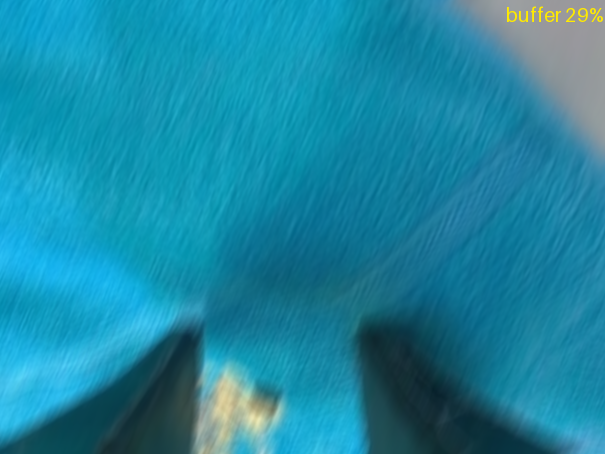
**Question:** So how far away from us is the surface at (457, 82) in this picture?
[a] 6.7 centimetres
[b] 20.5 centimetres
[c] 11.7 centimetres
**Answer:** [c] 11.7 centimetres

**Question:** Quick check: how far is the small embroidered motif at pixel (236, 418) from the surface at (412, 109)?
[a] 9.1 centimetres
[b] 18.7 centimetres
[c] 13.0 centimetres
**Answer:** [a] 9.1 centimetres

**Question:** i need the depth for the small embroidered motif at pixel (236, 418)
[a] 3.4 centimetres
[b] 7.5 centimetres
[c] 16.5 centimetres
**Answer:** [c] 16.5 centimetres

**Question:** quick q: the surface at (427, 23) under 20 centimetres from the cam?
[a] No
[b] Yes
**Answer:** [b] Yes

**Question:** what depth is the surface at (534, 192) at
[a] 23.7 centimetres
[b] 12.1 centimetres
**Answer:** [b] 12.1 centimetres

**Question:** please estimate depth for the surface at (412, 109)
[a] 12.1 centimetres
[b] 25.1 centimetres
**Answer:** [a] 12.1 centimetres

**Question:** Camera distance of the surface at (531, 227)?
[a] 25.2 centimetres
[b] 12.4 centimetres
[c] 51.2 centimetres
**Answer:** [b] 12.4 centimetres

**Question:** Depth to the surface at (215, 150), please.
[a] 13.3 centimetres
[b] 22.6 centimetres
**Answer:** [a] 13.3 centimetres

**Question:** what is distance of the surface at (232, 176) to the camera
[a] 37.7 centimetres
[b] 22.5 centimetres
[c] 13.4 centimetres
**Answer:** [c] 13.4 centimetres

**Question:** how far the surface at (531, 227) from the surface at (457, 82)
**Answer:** 3.1 centimetres

